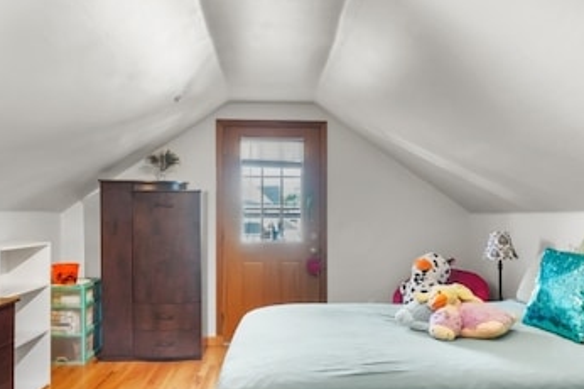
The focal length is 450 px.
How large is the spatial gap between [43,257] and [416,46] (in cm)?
282

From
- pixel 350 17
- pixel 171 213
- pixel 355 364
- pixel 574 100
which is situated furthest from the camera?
pixel 171 213

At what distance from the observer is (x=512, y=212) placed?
3688mm

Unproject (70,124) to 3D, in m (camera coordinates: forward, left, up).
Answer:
(2.65, 1.27, 0.39)

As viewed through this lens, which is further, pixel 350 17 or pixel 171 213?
pixel 171 213

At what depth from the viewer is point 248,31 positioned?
9.03 feet

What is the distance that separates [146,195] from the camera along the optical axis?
3.76 m

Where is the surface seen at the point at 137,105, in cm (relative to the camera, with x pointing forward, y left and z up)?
(298, 99, 56)

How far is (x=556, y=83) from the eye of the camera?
1898mm

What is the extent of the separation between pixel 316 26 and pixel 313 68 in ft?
2.46

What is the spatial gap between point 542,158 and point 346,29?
4.32 feet

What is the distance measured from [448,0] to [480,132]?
104 centimetres

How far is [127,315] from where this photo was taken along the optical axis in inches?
147

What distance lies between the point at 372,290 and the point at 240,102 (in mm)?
2195

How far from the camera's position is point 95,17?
1958 millimetres

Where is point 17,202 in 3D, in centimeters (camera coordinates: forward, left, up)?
(332, 198, -6)

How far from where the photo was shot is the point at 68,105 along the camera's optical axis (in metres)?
2.44

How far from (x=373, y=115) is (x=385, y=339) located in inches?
84.1

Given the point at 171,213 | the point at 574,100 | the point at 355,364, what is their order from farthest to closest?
the point at 171,213, the point at 574,100, the point at 355,364

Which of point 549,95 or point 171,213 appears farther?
point 171,213

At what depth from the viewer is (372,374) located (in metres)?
1.43

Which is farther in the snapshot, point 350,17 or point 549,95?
point 350,17

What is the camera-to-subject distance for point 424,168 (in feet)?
13.1
